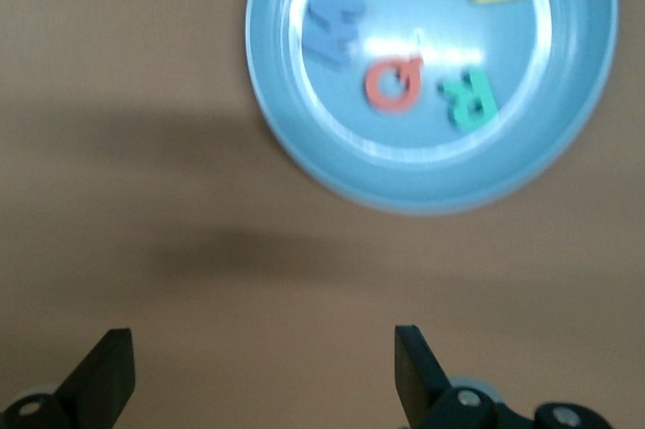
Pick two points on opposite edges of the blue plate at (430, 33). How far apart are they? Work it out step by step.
True size ≈ 19.5 cm
Opposite edges: (247, 53), (612, 53)
Size in pixels = 612 - 247 = 365 px
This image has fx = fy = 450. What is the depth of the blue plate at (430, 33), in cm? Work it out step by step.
Distance = focal length · true size / size in pixels = 450 · 19.5 / 365 = 24.0 cm
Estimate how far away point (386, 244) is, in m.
0.281
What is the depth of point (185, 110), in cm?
27.3
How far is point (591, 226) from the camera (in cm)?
27.3
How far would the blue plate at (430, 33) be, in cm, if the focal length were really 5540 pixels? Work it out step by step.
Distance = focal length · true size / size in pixels = 5540 · 19.5 / 365 = 296.0 cm
